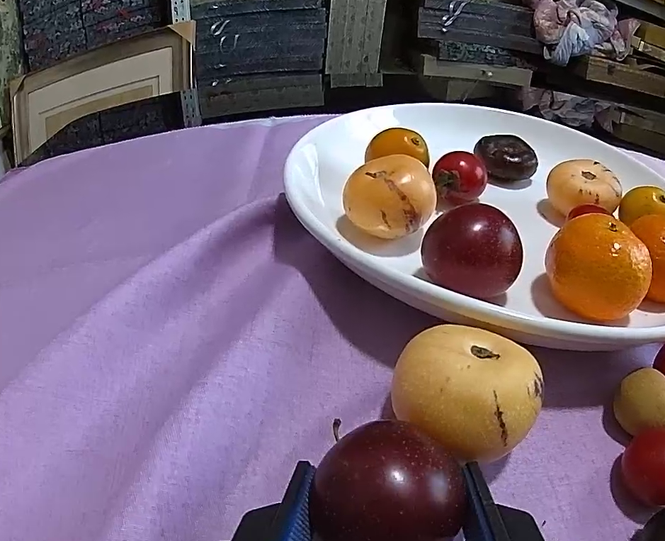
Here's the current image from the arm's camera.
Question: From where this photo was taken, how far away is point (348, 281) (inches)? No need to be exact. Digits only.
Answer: 8

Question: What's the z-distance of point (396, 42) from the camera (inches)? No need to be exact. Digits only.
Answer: 51

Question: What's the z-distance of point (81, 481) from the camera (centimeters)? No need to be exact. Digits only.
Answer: 12

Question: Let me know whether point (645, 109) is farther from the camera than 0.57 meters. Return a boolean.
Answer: true

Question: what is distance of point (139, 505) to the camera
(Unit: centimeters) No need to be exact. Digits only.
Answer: 11

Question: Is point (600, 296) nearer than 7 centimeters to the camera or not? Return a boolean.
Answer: false

